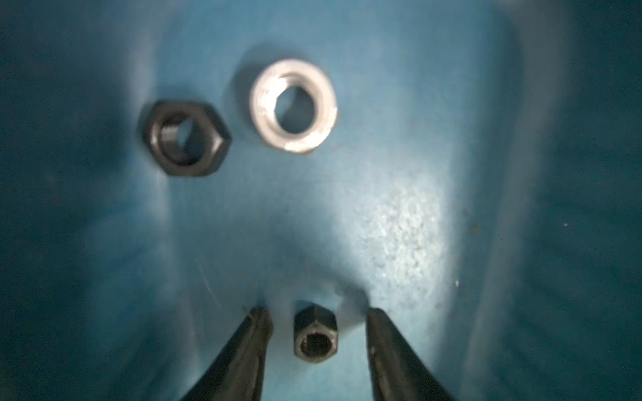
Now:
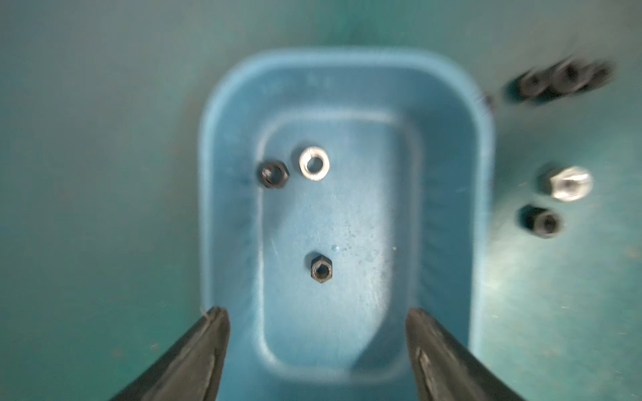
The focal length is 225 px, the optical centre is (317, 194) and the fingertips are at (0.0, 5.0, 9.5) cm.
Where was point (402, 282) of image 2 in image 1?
[464, 337]
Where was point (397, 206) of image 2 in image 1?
[472, 204]
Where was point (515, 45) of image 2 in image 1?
out of view
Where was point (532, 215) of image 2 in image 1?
out of view
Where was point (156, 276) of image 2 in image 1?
out of view
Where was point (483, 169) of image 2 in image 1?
out of view
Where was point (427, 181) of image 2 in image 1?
[565, 150]
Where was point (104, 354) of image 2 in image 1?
out of view
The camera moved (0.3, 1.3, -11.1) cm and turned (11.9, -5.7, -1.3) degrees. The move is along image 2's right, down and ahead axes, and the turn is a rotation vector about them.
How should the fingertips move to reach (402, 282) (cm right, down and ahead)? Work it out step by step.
Match in image 1: (464, 337)
Lens distortion: small
Without the rotation = (464, 337) rotated by (-11.9, 5.7, 1.3) degrees = (527, 436)
Parallax in y = 436 - 282 = 154 px
Pixels from centre = 436 - 194 = 242 px
Depth = (focal length * move down - pixels from centre * move ahead) / parallax = (225 * 1.3 - 242 * (-11.1)) / 154 = (292.5 - (-2686.2)) / 154 = 2978.7 / 154 = 19.3 cm
Right of the camera: about 7.4 cm
Down from the camera: about 7.2 cm
From the fingertips = (right, down, depth) - fingertips = (7.4, 7.2, 19.3) - (0.0, 5.0, 9.5) = (7.4, 2.2, 9.8) cm
Between the fingers? no
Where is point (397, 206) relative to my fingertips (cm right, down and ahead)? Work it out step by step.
Match in image 1: (472, 204)
Lens distortion: small
Without the rotation = (472, 204) rotated by (-11.9, 5.7, 1.3) degrees = (513, 259)
Parallax in x = 513 - 397 = 116 px
Pixels from centre = 513 - 317 = 196 px
Depth = (focal length * move right - pixels from centre * move ahead) / parallax = (225 * 0.3 - 196 * (-11.1)) / 116 = (67.5 - (-2175.6)) / 116 = 2243.1 / 116 = 19.3 cm
Right of the camera = (x - centre x) * depth / focal length = (397 - 317) * 19.3 / 225 = 6.9 cm
Down from the camera = (y - centre y) * depth / focal length = (206 - 194) * 19.3 / 225 = 1.0 cm
From the fingertips = (right, down, depth) - fingertips = (6.9, 1.0, 19.3) - (0.0, 5.0, 9.5) = (6.9, -4.0, 9.8) cm
Between the fingers? no
